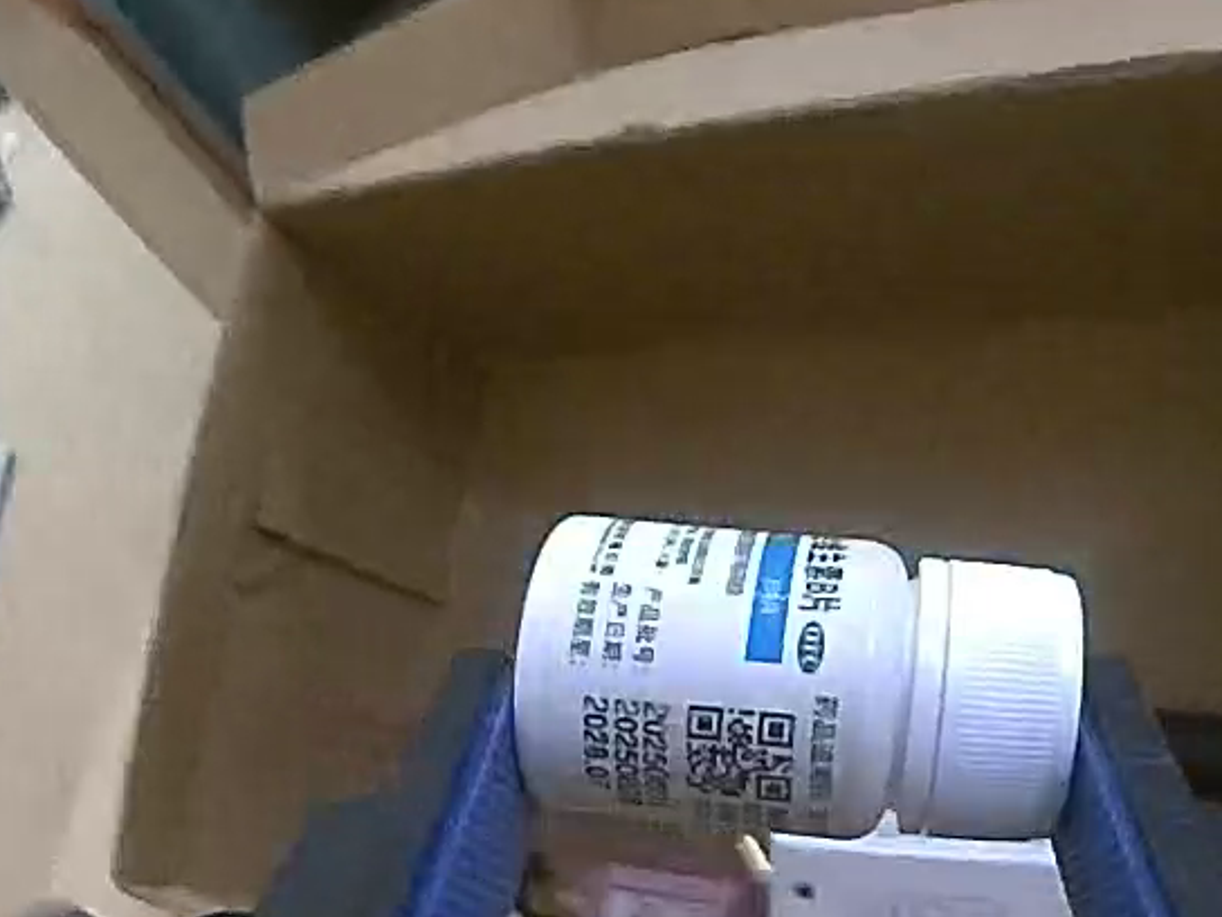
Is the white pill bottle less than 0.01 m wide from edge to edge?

No

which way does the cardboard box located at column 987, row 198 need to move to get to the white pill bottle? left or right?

Left

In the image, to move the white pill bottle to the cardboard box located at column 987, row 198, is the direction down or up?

Up

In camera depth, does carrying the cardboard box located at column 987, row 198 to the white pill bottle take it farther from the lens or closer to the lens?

Closer

